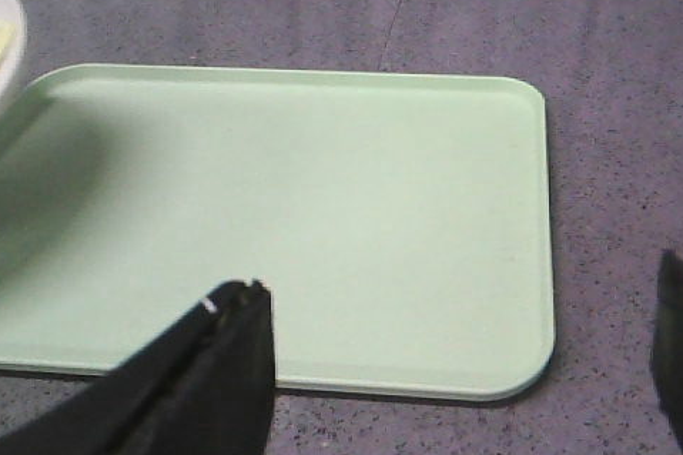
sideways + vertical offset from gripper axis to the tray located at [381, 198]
1.7 in to the left / 4.5 in down.
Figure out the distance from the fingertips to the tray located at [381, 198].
Around 12.2 in.
